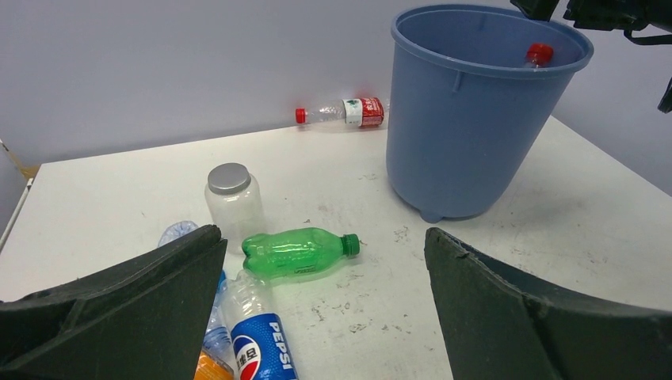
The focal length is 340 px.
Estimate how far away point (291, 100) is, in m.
0.723
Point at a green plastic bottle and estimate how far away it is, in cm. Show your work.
Location: (292, 252)
Edges: (245, 258), (358, 244)
Size in pixels = √((358 - 245)² + (258 - 244)²) = 114 px
Physical size ≈ 15.3 cm
Distance = focal length · physical size / size in pixels = 340 · 15.3 / 114 = 45.6 cm
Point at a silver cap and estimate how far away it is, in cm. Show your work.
Location: (230, 178)
Edges: (208, 179), (250, 179)
Size in pixels = 250 - 208 = 42 px
Physical size ≈ 5.4 cm
Distance = focal length · physical size / size in pixels = 340 · 5.4 / 42 = 43.7 cm
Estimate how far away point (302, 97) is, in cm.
72.7
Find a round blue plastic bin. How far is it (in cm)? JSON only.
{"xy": [472, 102], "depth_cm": 39.0}
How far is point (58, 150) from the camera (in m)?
0.645
